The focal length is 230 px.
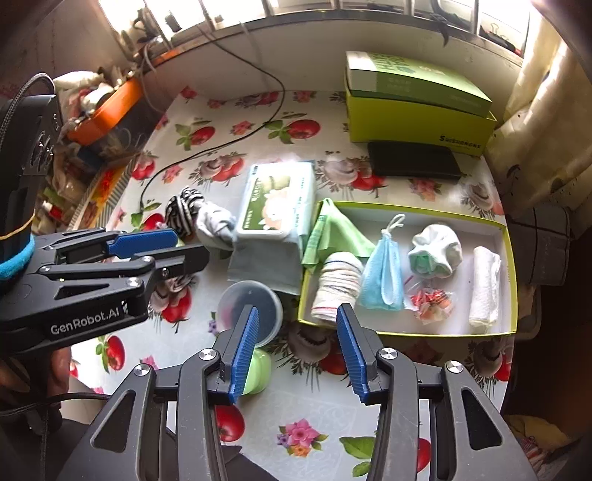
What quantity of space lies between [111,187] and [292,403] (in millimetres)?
693

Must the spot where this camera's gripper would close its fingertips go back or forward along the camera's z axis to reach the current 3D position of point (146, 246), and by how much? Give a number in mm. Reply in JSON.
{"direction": "forward", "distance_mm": 20}

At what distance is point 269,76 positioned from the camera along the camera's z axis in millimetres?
424

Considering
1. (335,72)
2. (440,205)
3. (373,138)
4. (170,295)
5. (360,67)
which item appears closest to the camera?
(360,67)

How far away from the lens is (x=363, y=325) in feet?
0.811

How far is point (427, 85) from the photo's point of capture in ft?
0.741

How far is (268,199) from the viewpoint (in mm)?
262

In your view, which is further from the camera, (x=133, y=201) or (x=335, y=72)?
(x=133, y=201)

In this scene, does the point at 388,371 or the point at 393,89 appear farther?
the point at 393,89

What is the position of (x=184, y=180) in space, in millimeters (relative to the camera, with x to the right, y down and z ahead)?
(-227, -144, 409)

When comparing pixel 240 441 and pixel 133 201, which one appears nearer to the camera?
pixel 240 441

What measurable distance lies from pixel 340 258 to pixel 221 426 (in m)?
0.270

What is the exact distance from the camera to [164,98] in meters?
0.486

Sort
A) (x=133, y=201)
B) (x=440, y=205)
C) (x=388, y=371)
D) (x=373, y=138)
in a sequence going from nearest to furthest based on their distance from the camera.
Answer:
(x=388, y=371) → (x=440, y=205) → (x=373, y=138) → (x=133, y=201)

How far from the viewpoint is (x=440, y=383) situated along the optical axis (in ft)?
0.201

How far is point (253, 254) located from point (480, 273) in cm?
28.6

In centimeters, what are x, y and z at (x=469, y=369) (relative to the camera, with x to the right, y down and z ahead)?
(22.1, 14.9, 19.6)

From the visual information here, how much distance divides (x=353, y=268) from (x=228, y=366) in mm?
186

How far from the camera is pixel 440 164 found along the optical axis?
1.011 feet

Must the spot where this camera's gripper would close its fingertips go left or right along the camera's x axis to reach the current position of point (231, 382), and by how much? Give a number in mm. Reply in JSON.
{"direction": "left", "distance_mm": 24}

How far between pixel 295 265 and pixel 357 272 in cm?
6.8

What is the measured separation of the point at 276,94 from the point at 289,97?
0.041 m

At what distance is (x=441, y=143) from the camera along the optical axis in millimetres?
317

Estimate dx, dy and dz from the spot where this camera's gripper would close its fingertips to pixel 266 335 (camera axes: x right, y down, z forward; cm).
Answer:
(-2.9, 4.6, 8.2)

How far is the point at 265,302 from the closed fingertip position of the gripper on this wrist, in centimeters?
10.1

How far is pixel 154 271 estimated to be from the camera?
0.105m

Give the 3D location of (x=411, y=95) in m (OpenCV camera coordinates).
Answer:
(0.176, -0.236, 0.250)
